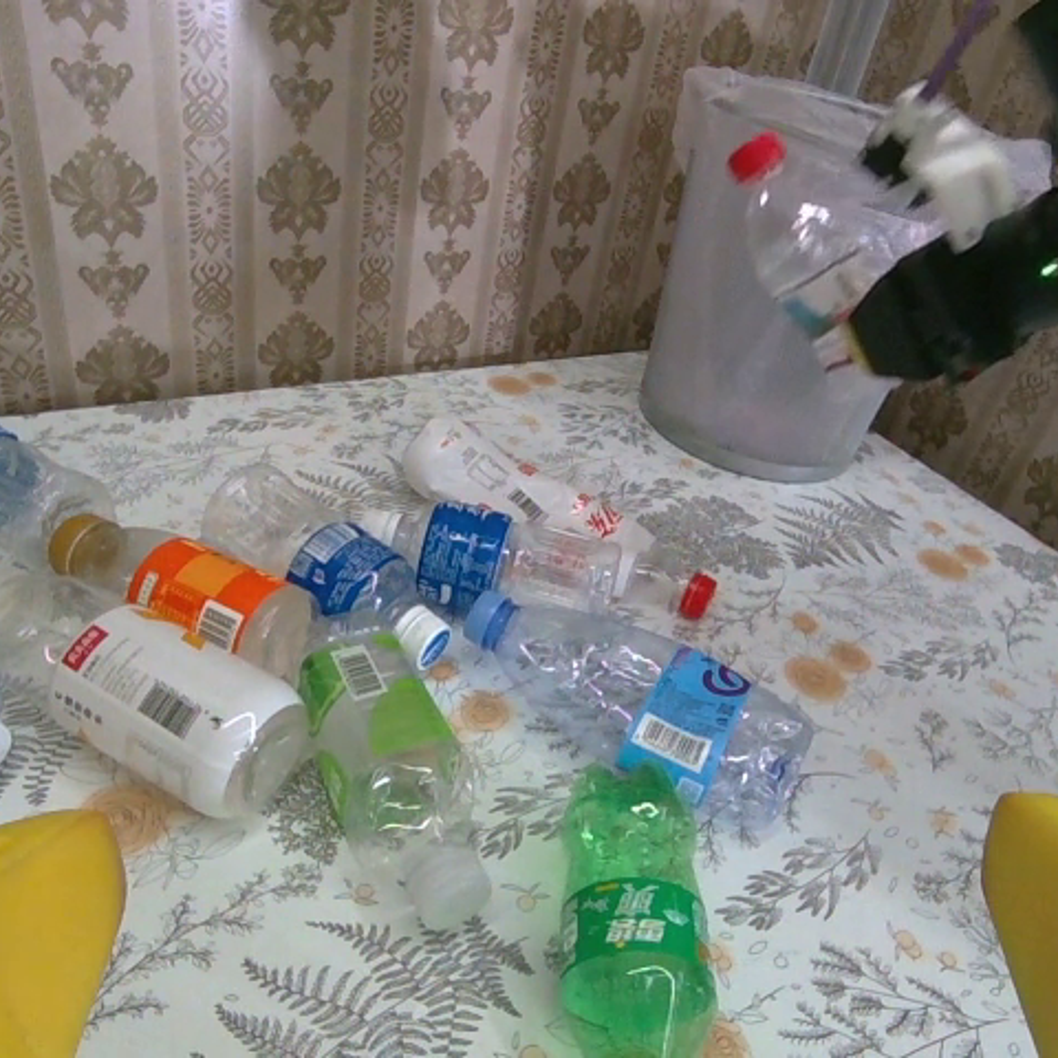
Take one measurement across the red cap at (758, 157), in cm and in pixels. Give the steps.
Actual span ≈ 3.3 cm
Opposite edges: (732, 174), (782, 143)
Span in the image = √((782 − 732)² + (174 − 143)²) = 59 px
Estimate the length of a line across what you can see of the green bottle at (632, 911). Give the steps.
Actual span ≈ 5.6 cm
Opposite edges: (563, 911), (704, 911)
Span in the image = 704 − 563 = 141 px
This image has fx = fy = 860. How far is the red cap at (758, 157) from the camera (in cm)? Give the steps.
Distance = focal length × actual span / span in the image = 860 × 3.3 / 59 = 48.1 cm
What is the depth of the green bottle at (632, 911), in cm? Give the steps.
Distance = focal length × actual span / span in the image = 860 × 5.6 / 141 = 34.2 cm
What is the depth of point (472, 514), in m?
0.522
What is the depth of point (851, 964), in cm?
39.5
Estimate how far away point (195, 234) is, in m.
0.644
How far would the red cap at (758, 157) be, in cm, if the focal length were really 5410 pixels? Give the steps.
Distance = focal length × actual span / span in the image = 5410 × 3.3 / 59 = 302.6 cm
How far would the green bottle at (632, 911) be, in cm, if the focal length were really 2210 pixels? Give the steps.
Distance = focal length × actual span / span in the image = 2210 × 5.6 / 141 = 87.8 cm
